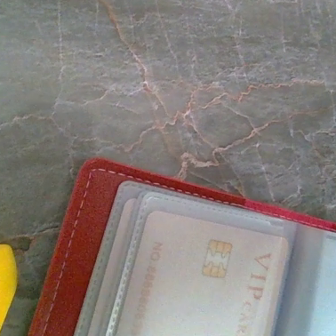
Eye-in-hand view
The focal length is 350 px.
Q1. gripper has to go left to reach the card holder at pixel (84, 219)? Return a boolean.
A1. True

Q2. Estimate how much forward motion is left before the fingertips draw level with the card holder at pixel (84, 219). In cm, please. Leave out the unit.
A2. 1.3

